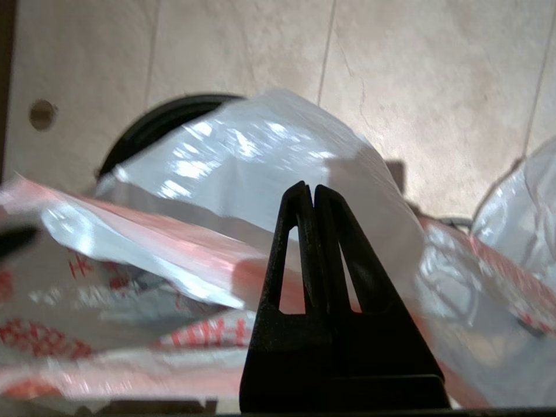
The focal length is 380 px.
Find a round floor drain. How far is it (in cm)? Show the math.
Location: (43, 110)
Endpoints: (38, 130), (45, 100)
Span in pixels = sqrt((45 - 38)**2 + (130 - 100)**2) = 31 px
True span ~ 5.9 cm
Distance from the camera = focal length * true span / span in pixels = 380 * 5.9 / 31 = 72.3 cm
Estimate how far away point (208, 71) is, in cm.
62.8
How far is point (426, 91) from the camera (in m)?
0.548
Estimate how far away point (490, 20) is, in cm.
52.1
